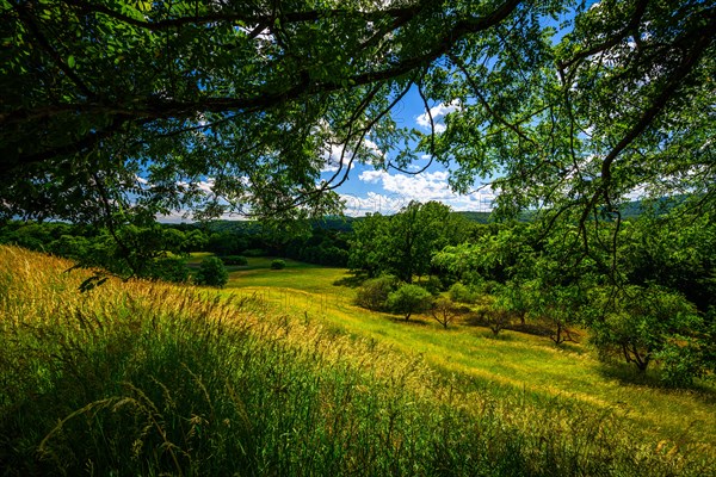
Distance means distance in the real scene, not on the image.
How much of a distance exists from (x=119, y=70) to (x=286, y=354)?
12.6 ft

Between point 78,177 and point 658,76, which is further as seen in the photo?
point 658,76

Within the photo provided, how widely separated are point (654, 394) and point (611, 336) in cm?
380

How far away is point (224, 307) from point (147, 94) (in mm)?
4091

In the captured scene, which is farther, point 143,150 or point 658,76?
point 658,76

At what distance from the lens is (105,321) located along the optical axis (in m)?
3.95

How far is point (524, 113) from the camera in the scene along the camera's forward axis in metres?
6.05

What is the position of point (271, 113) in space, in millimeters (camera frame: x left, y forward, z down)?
(976, 3441, -1407)

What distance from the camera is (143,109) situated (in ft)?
6.14

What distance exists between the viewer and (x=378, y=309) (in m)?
43.8

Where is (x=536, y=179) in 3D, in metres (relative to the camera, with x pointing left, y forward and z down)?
(-3.13, 5.35, -1.04)

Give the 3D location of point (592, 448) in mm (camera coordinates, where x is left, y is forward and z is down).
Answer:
(-2864, 3725, 2573)

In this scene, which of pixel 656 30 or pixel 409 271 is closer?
pixel 656 30

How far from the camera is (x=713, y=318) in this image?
42.3 ft

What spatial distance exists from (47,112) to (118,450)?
2.28m

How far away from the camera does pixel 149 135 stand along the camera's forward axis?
2572 mm

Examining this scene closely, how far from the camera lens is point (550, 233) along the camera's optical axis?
7328mm

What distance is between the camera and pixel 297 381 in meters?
3.68

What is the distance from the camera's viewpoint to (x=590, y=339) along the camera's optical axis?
80.7 ft

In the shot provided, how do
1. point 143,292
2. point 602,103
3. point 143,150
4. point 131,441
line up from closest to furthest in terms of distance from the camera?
1. point 131,441
2. point 143,150
3. point 602,103
4. point 143,292

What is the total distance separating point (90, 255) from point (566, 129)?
7.28m

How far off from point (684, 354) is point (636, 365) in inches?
550

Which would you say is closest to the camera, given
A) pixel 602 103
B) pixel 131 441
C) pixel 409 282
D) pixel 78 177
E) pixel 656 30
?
pixel 78 177
